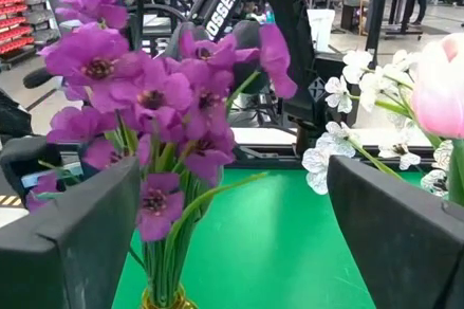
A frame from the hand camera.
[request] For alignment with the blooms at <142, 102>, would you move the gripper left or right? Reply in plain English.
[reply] In this image, the blooms at <142, 102> sits on the gripper's left.
